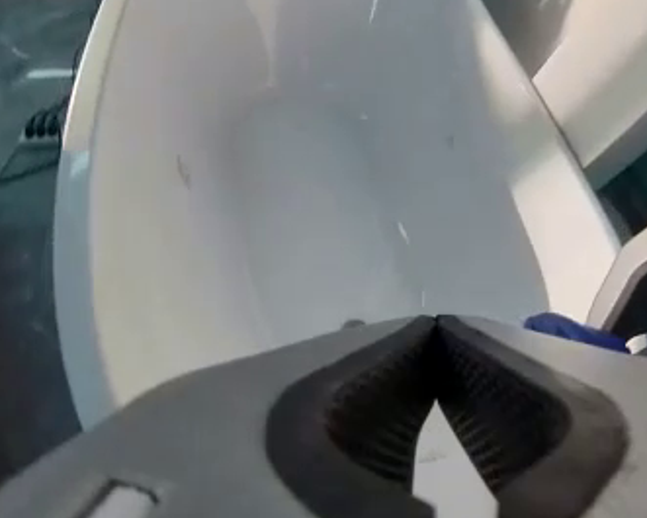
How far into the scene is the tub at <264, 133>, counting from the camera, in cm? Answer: 75.8 centimetres from the camera.
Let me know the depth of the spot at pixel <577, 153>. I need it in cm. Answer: Somewhere near 32.4 centimetres.
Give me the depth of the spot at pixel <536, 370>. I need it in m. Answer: The depth is 0.060 metres.
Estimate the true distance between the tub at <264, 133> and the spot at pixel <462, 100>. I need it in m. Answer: roughly 0.510 metres
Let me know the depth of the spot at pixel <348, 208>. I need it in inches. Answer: Estimated at 27.7 inches.
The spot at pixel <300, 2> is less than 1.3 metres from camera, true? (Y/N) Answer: Y
